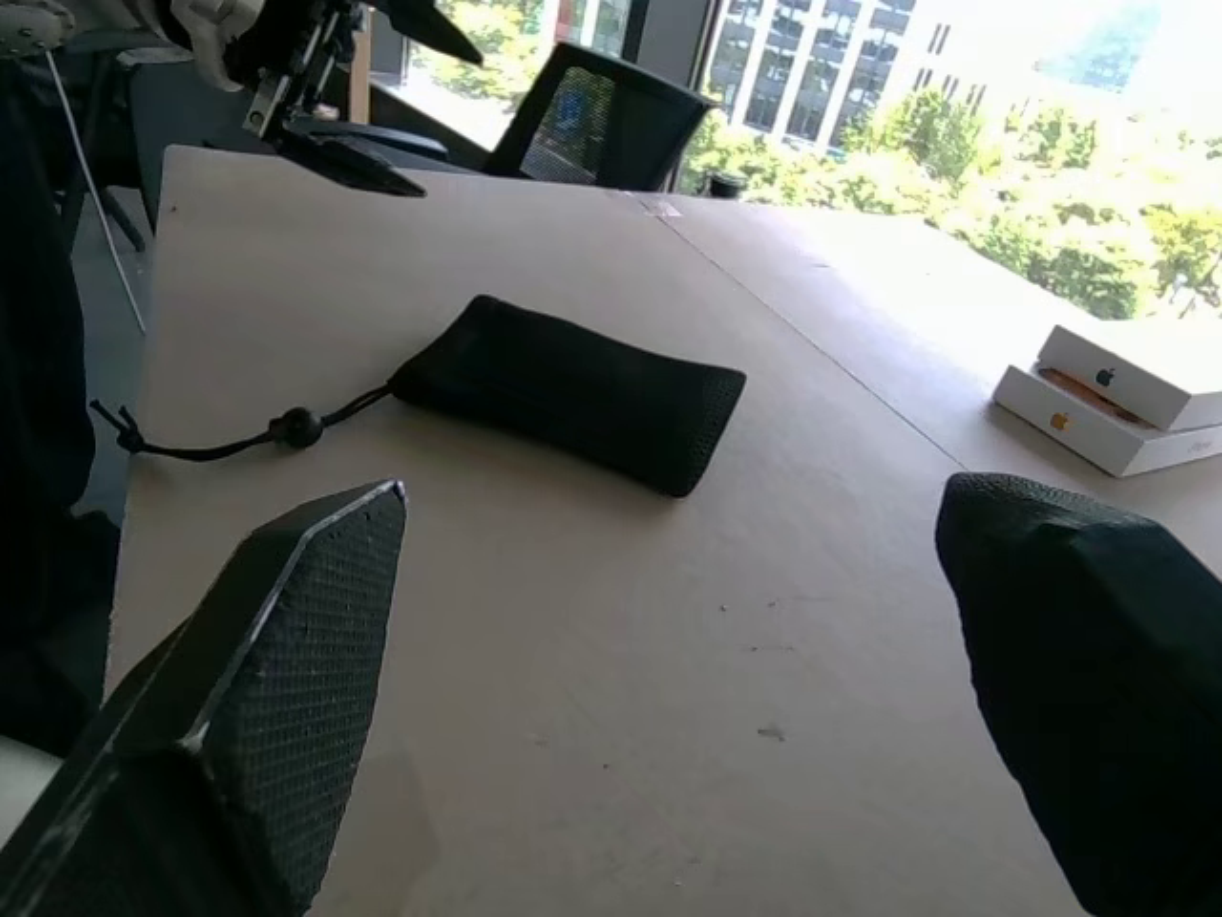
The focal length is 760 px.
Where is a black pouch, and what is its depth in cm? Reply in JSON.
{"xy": [566, 405], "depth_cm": 35.6}
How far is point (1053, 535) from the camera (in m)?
0.07
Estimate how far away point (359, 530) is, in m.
0.09
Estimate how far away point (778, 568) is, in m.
0.30
